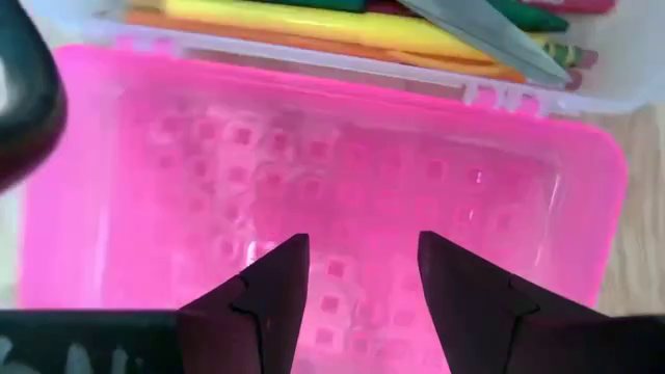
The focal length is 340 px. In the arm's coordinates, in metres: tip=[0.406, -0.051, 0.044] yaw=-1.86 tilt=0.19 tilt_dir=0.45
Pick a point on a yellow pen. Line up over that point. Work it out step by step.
Yellow pen: pixel (343, 21)
Spot straight below the gripper: (370, 214)
Error right in the picture ≈ -0.011 m
Error up in the picture ≈ 0.078 m
Picture right, in the arm's axes = (cos(yaw), sin(yaw)) = (cos(-1.86), sin(-1.86)) = (-0.285, -0.958)
Picture up, in the arm's axes = (-sin(yaw), cos(yaw)) = (0.958, -0.285)
Move = error right × picture right + error up × picture up = -0.011 × (-0.285, -0.958) + 0.078 × (0.958, -0.285) = (0.078, -0.012) m
New position = tip + move = (0.406, -0.051) + (0.078, -0.012) = (0.484, -0.063) m
Distance to move = √(0.078² + (-0.012)²) = 0.079 m
Lined up before the move (within 0.02 m)? 0.079 ≥ 0.02, so no
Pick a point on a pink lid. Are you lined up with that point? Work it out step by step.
Pink lid: pixel (311, 187)
Spot straight below the gripper: (370, 214)
Error right in the picture ≈ -0.027 m
Error up in the picture ≈ 0.012 m
Picture right, in the arm's axes = (cos(yaw), sin(yaw)) = (cos(-1.86), sin(-1.86)) = (-0.285, -0.958)
Picture up, in the arm's axes = (-sin(yaw), cos(yaw)) = (0.958, -0.285)
Move = error right × picture right + error up × picture up = -0.027 × (-0.285, -0.958) + 0.012 × (0.958, -0.285) = (0.019, 0.022) m
New position = tip + move = (0.406, -0.051) + (0.019, 0.022) = (0.425, -0.029) m
Distance to move = √(0.019² + 0.022²) = 0.029 m
Lined up (within 0.02 m)? 0.029 ≥ 0.02, so no
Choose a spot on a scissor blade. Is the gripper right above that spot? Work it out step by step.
Scissor blade: pixel (488, 37)
Spot straight below the gripper: (370, 214)
Error right in the picture ≈ 0.043 m
Error up in the picture ≈ 0.071 m
Picture right, in the arm's axes = (cos(yaw), sin(yaw)) = (cos(-1.86), sin(-1.86)) = (-0.285, -0.958)
Picture up, in the arm's axes = (-sin(yaw), cos(yaw)) = (0.958, -0.285)
Move = error right × picture right + error up × picture up = 0.043 × (-0.285, -0.958) + 0.071 × (0.958, -0.285) = (0.056, -0.061) m
New position = tip + move = (0.406, -0.051) + (0.056, -0.061) = (0.462, -0.112) m
Distance to move = √(0.056² + (-0.061)²) = 0.083 m
Lined up (within 0.02 m)? 0.083 ≥ 0.02, so no
